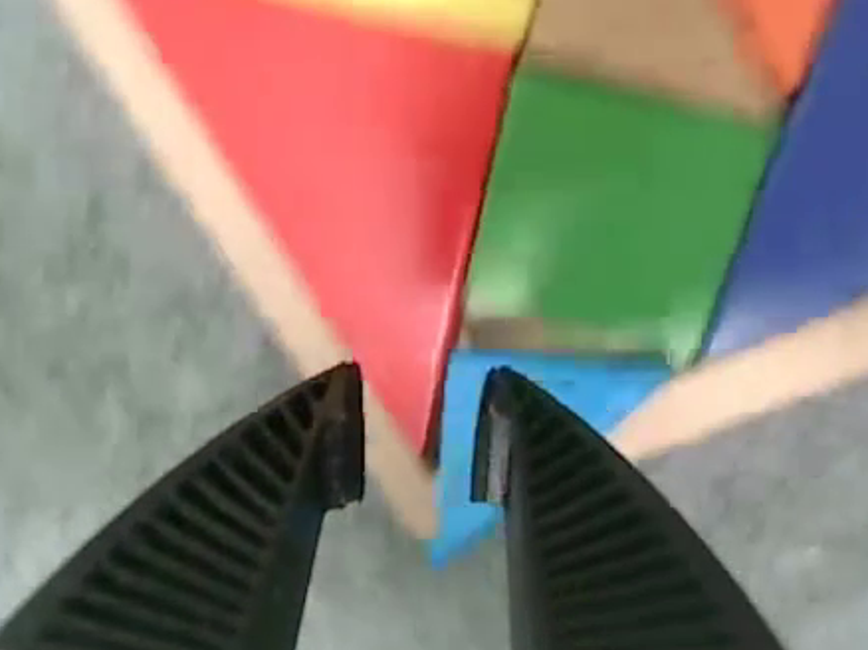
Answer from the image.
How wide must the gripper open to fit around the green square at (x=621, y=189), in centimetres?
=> 4
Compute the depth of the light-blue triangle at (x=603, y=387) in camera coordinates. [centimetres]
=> 14
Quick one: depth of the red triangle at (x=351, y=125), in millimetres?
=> 135
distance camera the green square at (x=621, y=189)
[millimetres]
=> 126
